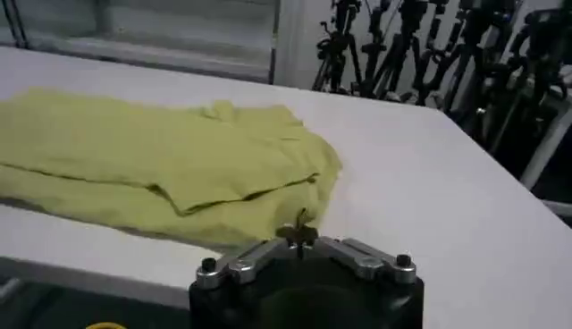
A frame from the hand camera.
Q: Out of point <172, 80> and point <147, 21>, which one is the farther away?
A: Point <147, 21>
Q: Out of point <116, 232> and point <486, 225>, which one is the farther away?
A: Point <486, 225>
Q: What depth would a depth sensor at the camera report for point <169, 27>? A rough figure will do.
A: 145 cm
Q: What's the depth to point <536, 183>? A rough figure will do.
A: 138 cm
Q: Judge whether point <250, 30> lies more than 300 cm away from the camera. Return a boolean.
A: False
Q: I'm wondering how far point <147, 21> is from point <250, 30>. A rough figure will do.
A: 52 cm
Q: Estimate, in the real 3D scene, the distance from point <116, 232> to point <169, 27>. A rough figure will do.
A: 148 cm
